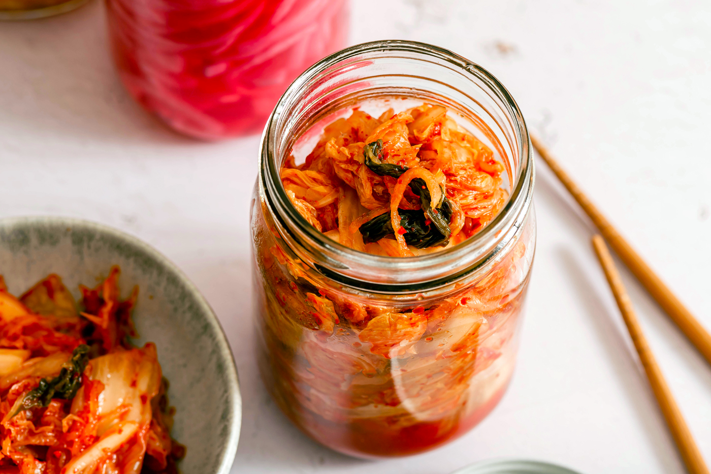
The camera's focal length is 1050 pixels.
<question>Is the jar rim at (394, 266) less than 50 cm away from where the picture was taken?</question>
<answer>Yes.</answer>
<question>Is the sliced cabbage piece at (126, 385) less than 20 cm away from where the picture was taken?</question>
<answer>No.</answer>
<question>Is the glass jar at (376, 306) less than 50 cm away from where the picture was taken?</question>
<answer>Yes.</answer>
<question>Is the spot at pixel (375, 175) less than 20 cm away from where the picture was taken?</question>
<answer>No.</answer>
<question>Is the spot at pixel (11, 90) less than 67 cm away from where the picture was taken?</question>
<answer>Yes.</answer>
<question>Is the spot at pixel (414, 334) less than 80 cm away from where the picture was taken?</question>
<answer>Yes.</answer>
